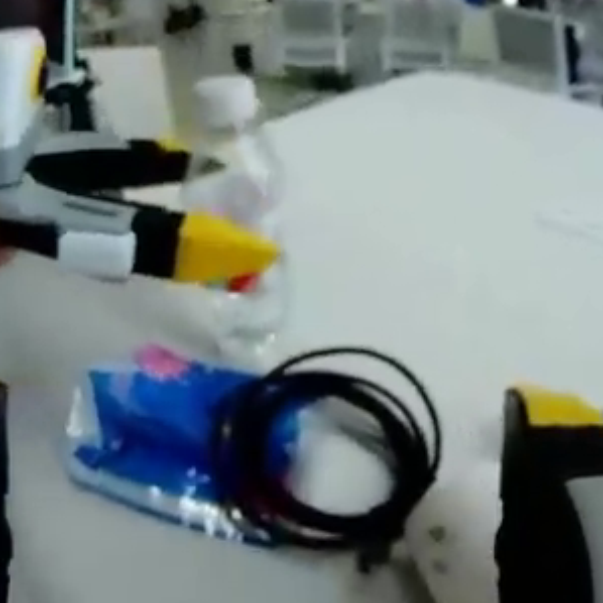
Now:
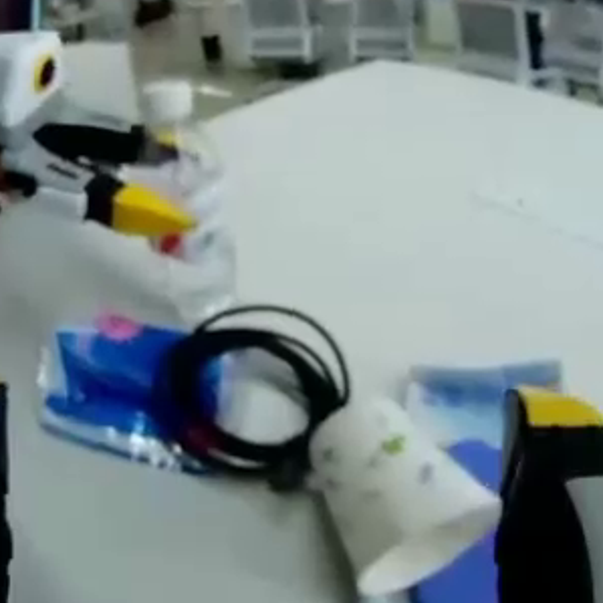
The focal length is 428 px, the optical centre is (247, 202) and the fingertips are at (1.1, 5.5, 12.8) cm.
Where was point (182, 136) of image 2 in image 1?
[250, 141]
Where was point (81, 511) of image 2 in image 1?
[121, 582]
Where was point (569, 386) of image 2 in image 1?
out of view
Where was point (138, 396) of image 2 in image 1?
[188, 450]
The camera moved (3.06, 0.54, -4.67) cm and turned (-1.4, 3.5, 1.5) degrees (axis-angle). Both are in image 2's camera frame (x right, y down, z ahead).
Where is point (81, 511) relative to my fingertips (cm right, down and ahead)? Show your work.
Same point in image 1: (121, 582)
Lens distortion: too large to triangulate
Depth ≈ 18.5 cm
Right of the camera ≈ -9.6 cm
Down from the camera ≈ 17.8 cm
From the fingertips = (right, down, depth) − fingertips = (-9.6, 17.8, 18.5) − (1.1, 5.5, 12.8) = (-10.7, 12.3, 5.7) cm
Between the fingers? no
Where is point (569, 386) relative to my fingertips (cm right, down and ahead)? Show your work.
Same point in image 1: out of view, so can't triangulate
Depth ≈ 21.2 cm
Right of the camera ≈ 22.1 cm
Down from the camera ≈ 12.6 cm
From the fingertips = (right, down, depth) − fingertips = (22.1, 12.6, 21.2) − (1.1, 5.5, 12.8) = (21.0, 7.1, 8.4) cm
Between the fingers? no
